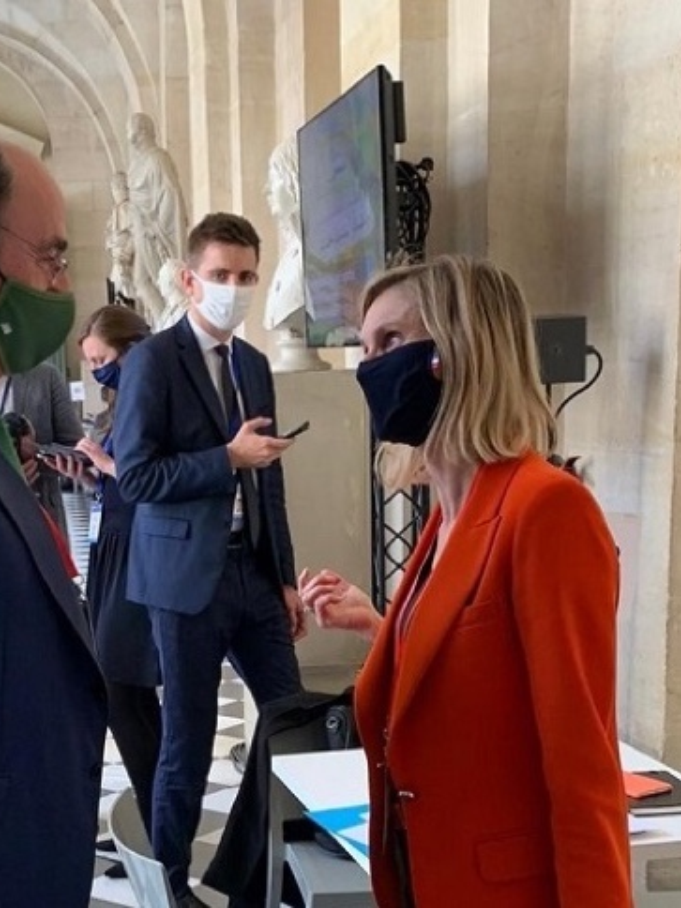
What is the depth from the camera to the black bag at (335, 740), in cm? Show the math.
Opposite edges: (344, 701), (332, 853)
True span across the line of sight ≈ 35.4 cm
Apparent span = √((344 − 332)² + (853 − 701)²) = 152 px
Focal length ≈ 1020 px
Distance from the camera = focal length × true span / apparent span = 1020 × 35.4 / 152 = 237.6 cm
